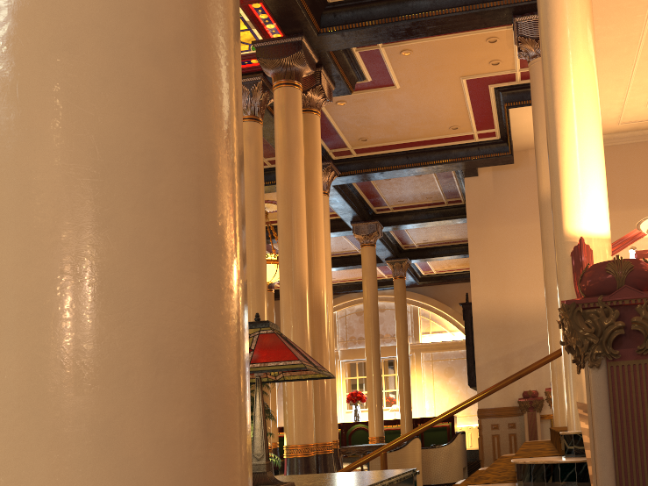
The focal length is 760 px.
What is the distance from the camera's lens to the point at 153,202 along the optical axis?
2.05 feet

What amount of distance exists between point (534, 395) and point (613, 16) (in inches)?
258

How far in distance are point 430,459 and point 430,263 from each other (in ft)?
37.1

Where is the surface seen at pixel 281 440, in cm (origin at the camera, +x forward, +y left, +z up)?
(2338, 125, -613)

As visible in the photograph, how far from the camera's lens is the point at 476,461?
21080 millimetres

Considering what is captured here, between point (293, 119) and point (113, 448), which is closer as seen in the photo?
point (113, 448)

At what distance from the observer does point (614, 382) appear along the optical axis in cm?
272

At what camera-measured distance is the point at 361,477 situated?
7.49ft

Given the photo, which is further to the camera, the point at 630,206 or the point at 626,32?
the point at 630,206

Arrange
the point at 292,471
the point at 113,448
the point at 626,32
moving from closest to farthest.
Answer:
1. the point at 113,448
2. the point at 292,471
3. the point at 626,32

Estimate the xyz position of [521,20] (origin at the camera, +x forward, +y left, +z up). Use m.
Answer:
(9.44, -2.35, 2.66)

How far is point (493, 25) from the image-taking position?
9673 millimetres

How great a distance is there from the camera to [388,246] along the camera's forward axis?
2061 centimetres

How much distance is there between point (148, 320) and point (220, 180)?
157 millimetres

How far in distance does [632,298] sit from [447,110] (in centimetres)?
1048

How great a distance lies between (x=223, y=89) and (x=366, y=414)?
2582 cm

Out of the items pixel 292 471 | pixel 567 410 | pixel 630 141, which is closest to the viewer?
pixel 567 410

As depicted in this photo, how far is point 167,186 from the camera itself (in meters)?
0.64

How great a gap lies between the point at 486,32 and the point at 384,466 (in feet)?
20.7

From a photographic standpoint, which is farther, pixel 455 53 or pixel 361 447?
pixel 361 447

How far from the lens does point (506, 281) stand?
14460 mm

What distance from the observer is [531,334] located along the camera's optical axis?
1409 cm

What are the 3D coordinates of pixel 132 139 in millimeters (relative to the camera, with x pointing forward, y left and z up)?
(624, 147, 77)
